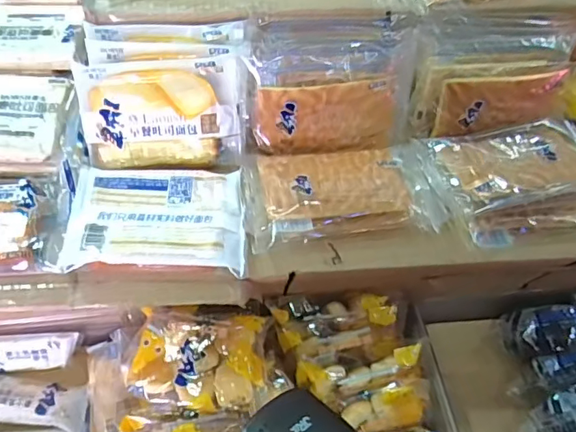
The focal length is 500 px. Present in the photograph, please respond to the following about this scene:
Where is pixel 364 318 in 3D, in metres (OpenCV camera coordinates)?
(0.075, 0.102, 0.501)

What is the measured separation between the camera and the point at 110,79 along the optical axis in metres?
0.432

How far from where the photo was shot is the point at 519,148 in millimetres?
471

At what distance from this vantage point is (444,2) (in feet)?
1.615

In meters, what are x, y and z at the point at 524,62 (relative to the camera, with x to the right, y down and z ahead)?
(0.229, -0.148, 0.494)

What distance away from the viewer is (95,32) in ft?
1.475

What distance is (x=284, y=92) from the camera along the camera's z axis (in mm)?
451

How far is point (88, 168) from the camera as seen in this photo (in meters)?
0.444

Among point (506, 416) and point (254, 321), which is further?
point (506, 416)

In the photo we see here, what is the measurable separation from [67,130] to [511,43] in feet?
1.409

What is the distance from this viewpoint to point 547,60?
1.619 feet

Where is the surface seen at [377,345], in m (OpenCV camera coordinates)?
(0.088, 0.127, 0.495)

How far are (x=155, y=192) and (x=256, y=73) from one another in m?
0.139

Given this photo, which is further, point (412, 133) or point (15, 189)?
point (412, 133)

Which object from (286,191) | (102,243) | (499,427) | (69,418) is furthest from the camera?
(499,427)

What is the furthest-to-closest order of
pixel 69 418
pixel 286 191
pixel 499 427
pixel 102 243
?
pixel 499 427
pixel 69 418
pixel 286 191
pixel 102 243

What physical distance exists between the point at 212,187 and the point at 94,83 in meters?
0.138

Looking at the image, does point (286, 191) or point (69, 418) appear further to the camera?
point (69, 418)

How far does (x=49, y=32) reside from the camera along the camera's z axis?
0.504 meters

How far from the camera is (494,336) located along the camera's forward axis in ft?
1.898

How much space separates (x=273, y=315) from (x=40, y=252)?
0.725ft

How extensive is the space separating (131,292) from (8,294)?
0.097 meters

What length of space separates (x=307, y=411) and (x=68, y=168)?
0.293 m
